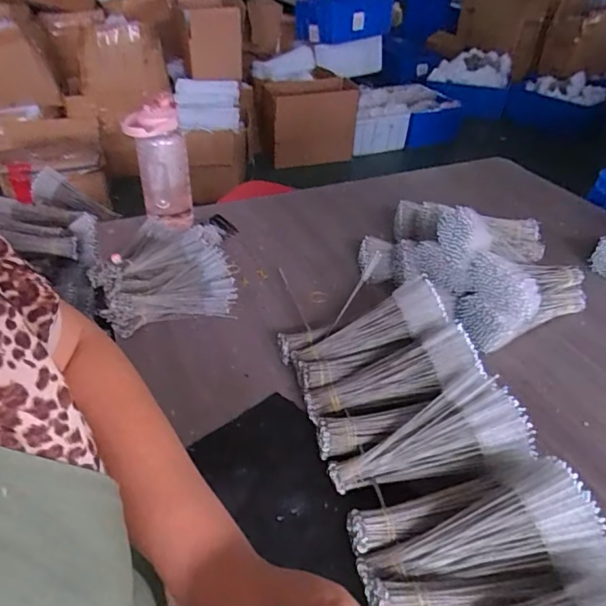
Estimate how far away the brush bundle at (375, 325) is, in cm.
76.7
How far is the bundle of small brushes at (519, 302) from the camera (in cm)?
86.3
